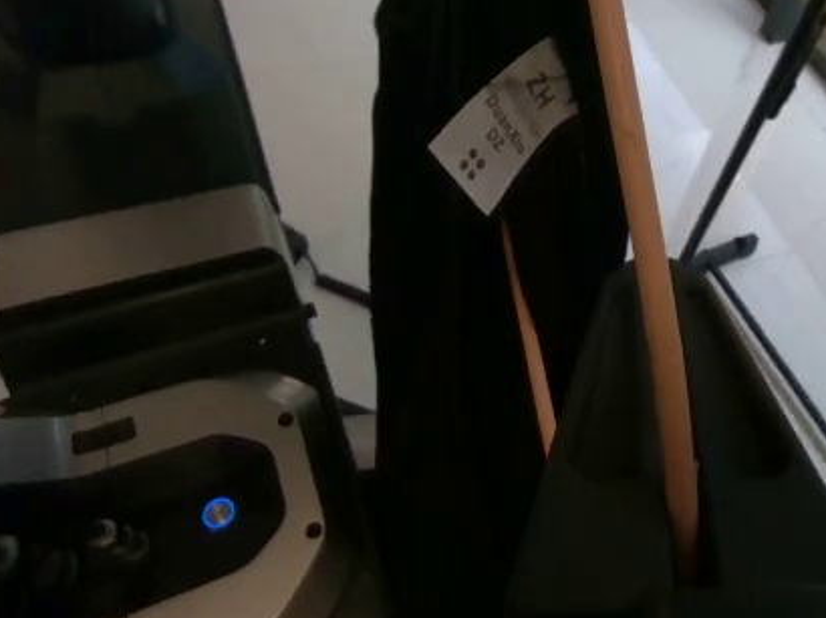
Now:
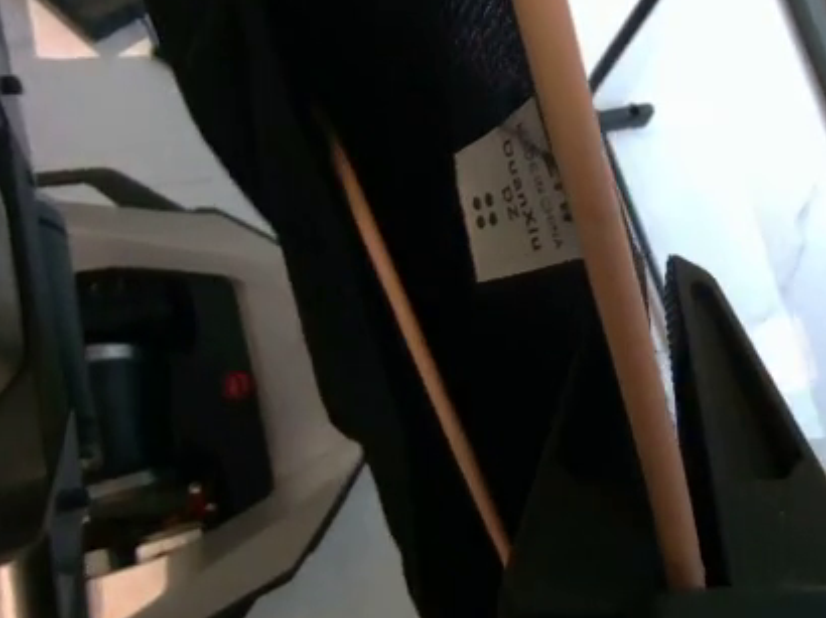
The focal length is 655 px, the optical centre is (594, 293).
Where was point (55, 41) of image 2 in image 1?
hidden
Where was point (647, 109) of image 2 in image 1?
[751, 239]
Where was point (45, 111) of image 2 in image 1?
hidden
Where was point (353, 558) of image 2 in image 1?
out of view
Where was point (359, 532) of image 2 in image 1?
out of view
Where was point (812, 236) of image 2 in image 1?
out of view
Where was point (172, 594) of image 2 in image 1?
out of view
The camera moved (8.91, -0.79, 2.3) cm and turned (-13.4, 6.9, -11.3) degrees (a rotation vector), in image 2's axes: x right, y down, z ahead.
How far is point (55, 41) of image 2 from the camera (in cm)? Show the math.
Same point in image 1: hidden, so can't triangulate
Depth by eye: about 85.0 cm
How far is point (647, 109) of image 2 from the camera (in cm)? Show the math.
Same point in image 1: (751, 239)
Lens distortion: small
With the camera's turn undone = (751, 239) rotated by (13.4, -6.9, 11.3) degrees = (697, 108)
Shift in x = 697 - 647 = 50 px
Pixels from centre = 697 - 594 = 103 px
Depth = (focal length * move right - pixels from centre * move ahead) / shift = (655 * 8.91 - 103 * 2.3) / 50 = (5836.05 - 236.9) / 50 = 5599.15 / 50 = 112.0 cm
